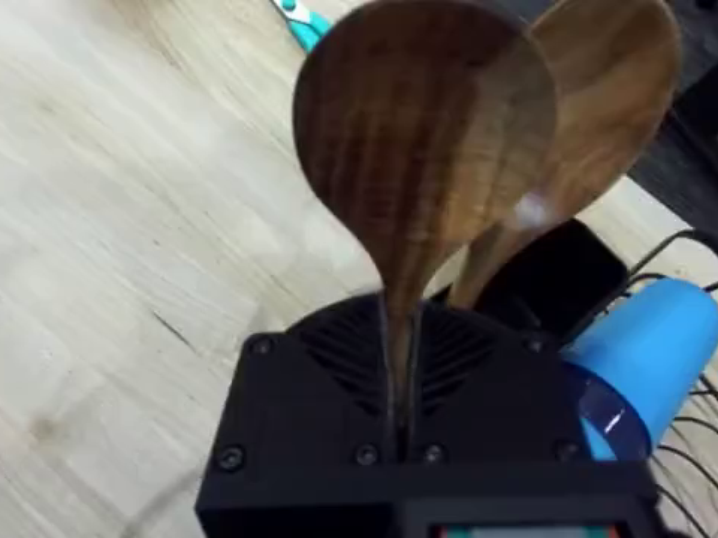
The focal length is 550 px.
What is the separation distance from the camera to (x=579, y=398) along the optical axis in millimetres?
282

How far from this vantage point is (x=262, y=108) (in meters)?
0.402

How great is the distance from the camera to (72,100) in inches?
15.04

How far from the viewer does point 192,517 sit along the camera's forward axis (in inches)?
12.55

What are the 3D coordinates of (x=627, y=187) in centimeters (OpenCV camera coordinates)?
(21.8, -6.6, 43.0)

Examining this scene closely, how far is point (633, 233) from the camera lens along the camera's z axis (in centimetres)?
41.7

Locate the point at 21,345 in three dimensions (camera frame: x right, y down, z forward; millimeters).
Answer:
(-196, 45, 333)

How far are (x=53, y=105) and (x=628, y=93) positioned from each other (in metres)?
0.359

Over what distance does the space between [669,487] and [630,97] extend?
294 mm

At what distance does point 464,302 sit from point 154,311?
20.8cm

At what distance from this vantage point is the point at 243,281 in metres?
0.363

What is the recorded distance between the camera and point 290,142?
1.301ft

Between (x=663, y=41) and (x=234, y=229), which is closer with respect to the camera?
(x=663, y=41)

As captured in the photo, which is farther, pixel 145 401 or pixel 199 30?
pixel 199 30

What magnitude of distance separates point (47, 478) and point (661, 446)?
38.4 cm

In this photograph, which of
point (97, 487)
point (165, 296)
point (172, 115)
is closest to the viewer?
point (97, 487)

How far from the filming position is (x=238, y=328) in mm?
353

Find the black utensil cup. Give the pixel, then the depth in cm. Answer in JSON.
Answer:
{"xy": [554, 277], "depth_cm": 30.5}
